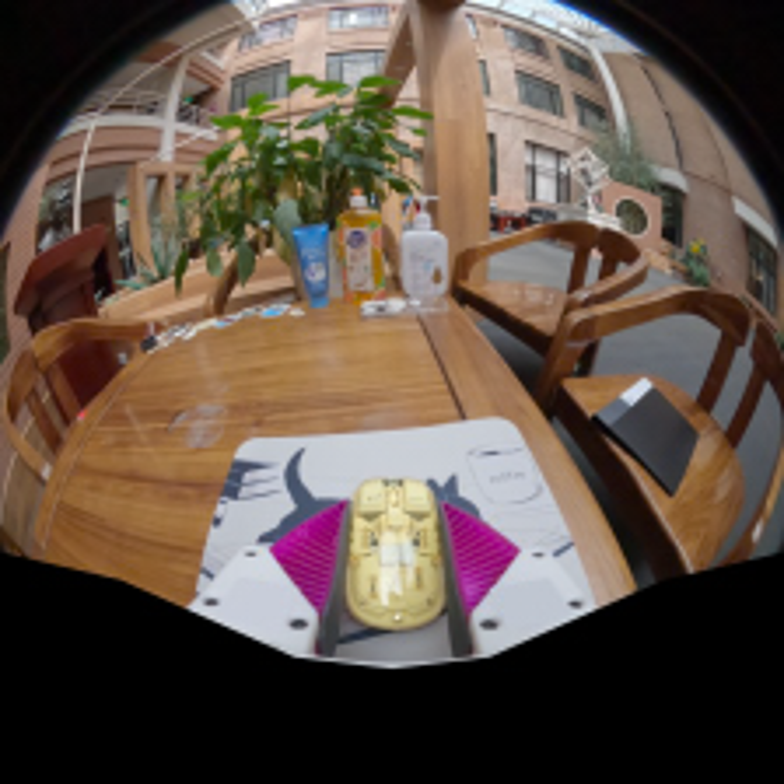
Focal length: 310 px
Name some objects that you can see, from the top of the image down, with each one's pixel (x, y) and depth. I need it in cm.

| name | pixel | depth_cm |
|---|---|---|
| blue squeeze tube | [313, 239] | 49.6 |
| white pump bottle | [425, 250] | 51.3 |
| orange soap bottle | [362, 260] | 51.2 |
| wooden armchair | [253, 292] | 141.0 |
| wooden armchair | [533, 316] | 88.6 |
| white printed placemat | [488, 470] | 22.6 |

